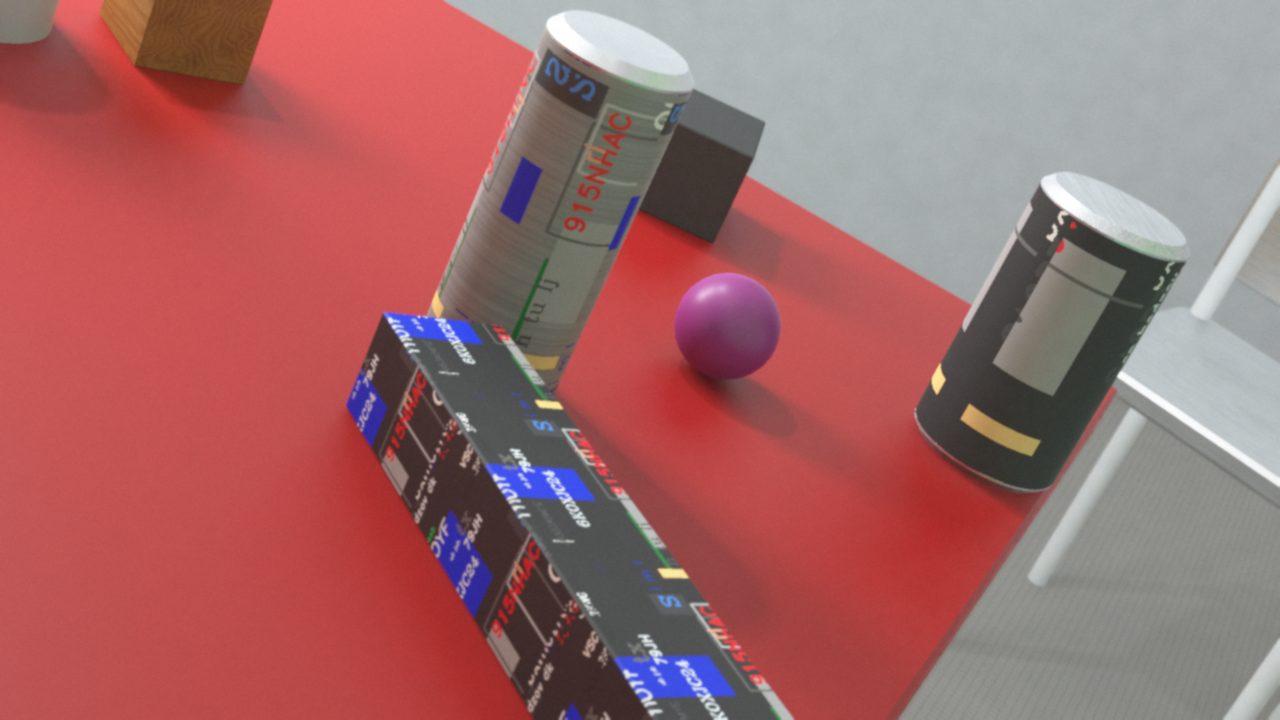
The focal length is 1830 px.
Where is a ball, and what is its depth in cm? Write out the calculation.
Location: (727, 326)
Opposite edges: (680, 302), (774, 349)
Size in pixels = sqrt((774 - 680)^2 + (349 - 302)^2) = 105 px
Real size: about 4.1 cm
Distance = focal length * real size / size in pixels = 1830 * 4.1 / 105 = 71.5 cm
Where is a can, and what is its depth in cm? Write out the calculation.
Location: (564, 185)
Opposite edges: (498, 324), (633, 27)
Size in pixels = sqrt((633 - 498)^2 + (324 - 27)^2) = 326 px
Real size: about 11.0 cm
Distance = focal length * real size / size in pixels = 1830 * 11.0 / 326 = 61.7 cm
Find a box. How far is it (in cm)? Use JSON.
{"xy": [703, 166], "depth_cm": 86.0}
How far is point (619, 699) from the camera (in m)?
0.468
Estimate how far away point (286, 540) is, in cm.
52.4
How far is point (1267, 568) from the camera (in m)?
3.061
